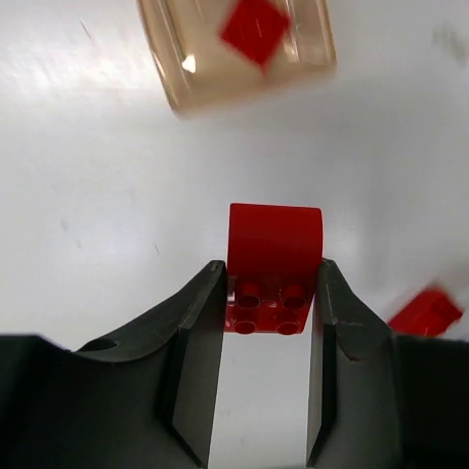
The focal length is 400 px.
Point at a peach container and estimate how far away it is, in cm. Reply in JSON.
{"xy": [301, 72], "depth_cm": 25.0}
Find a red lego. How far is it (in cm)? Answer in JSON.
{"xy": [273, 269], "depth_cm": 13.4}
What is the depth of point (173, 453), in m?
0.070
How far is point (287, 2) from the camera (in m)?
0.233
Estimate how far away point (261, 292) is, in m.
0.136
